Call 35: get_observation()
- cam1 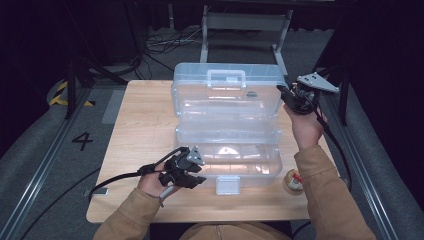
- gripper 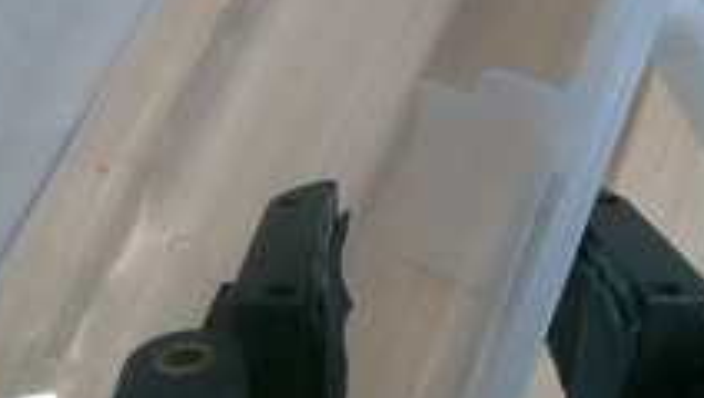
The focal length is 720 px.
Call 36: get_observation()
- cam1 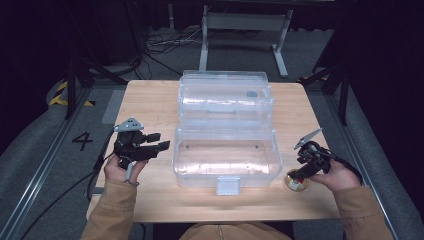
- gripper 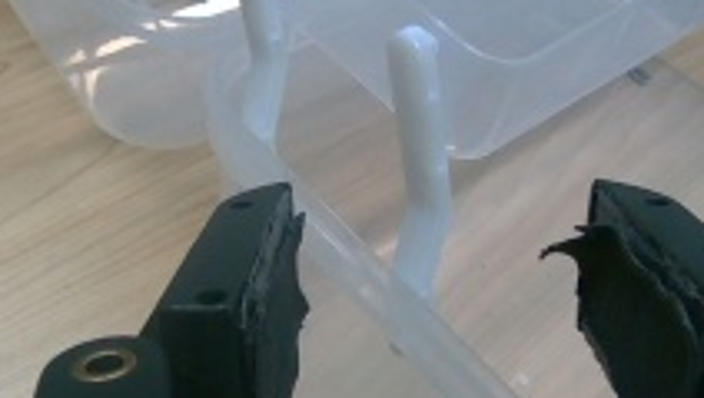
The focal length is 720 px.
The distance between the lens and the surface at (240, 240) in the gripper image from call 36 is 96mm.
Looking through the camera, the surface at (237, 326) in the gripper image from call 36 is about 80mm away.
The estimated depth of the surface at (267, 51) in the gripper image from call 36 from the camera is 183mm.
